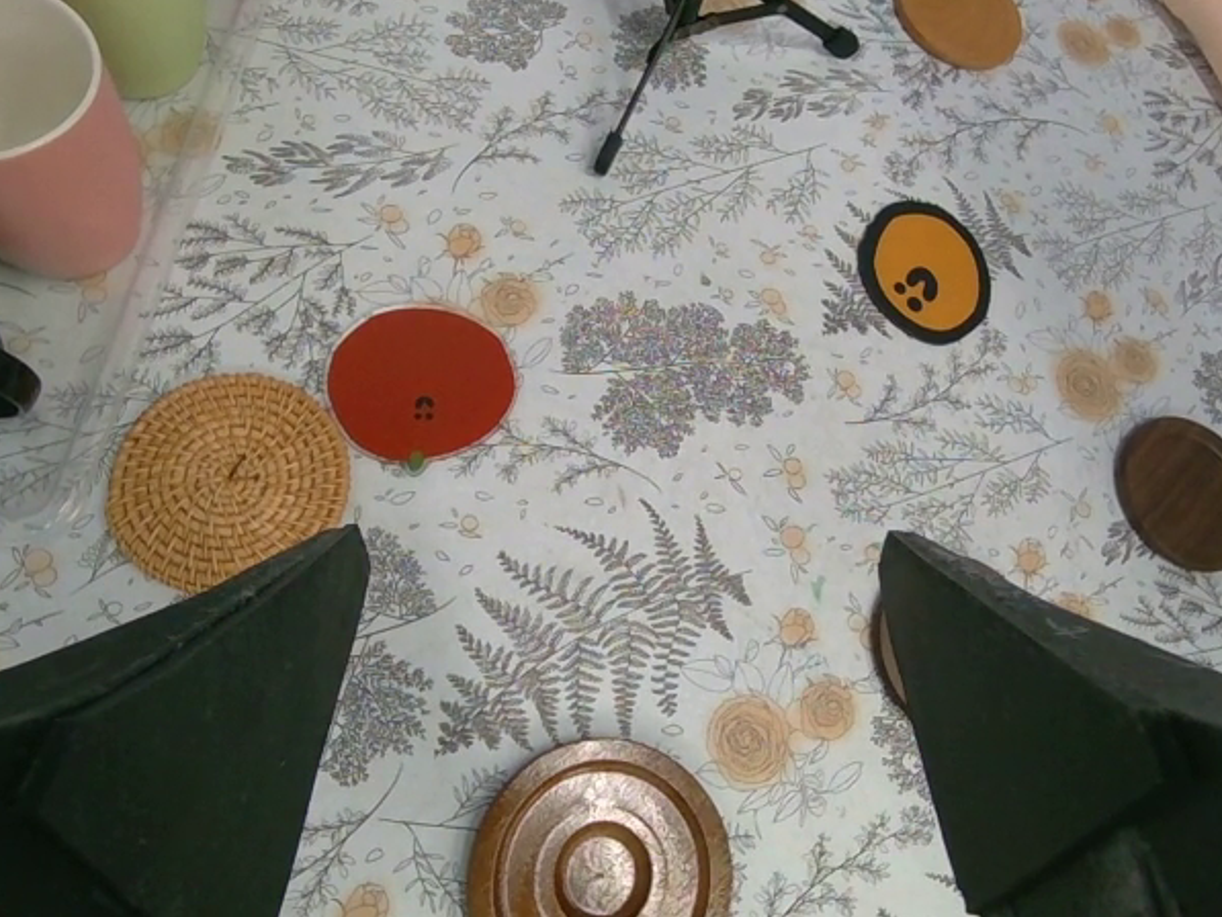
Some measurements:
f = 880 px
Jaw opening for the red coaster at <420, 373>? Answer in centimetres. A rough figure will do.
8 cm

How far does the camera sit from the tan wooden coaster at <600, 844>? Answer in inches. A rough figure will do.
14 in

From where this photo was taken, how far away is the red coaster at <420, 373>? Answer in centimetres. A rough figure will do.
42 cm

